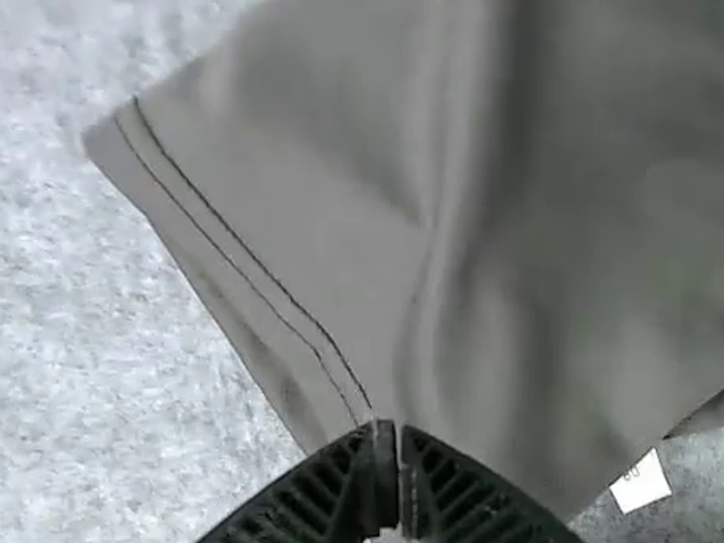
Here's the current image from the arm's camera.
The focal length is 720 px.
How wide is the small white tag, so I know how far to open the claw? Answer in cm. Answer in a sentence.
Answer:
The small white tag is roughly 1.6 cm across.
Find the depth of the small white tag. Answer in cm. Answer in a sentence.
Answer:
In this image, the depth of the small white tag is roughly 21.7 cm.
